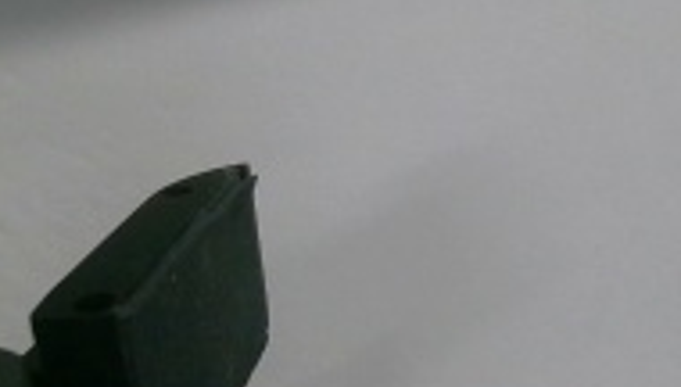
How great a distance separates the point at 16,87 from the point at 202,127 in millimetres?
36

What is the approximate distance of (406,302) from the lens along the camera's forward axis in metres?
0.164

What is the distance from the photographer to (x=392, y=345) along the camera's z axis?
6.26 inches

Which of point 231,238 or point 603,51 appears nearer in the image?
point 231,238

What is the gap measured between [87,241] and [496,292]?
8.5cm

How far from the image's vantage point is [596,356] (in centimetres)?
16.8

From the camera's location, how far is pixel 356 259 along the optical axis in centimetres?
16.7

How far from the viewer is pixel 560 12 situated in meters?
0.220

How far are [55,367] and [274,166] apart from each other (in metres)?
0.100

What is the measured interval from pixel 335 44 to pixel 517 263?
0.069 metres

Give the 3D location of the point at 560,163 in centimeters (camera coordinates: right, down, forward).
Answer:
(5.6, -0.8, 19.3)

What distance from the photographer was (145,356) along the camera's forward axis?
76 mm

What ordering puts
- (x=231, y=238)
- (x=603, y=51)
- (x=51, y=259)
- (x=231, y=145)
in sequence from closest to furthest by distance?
(x=231, y=238) < (x=51, y=259) < (x=231, y=145) < (x=603, y=51)

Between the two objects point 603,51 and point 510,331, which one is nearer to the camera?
point 510,331

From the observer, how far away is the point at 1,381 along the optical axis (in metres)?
0.075

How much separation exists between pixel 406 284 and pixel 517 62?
0.076 m

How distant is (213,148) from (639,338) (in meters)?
0.106

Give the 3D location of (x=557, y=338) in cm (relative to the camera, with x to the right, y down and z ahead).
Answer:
(4.9, 3.3, 16.8)

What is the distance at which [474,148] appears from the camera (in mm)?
189

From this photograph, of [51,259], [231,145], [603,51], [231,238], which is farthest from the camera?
[603,51]

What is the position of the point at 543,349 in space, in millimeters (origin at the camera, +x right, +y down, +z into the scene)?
(45, 35, 166)

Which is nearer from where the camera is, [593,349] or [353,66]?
[593,349]

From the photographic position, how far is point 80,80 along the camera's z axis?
0.567 feet
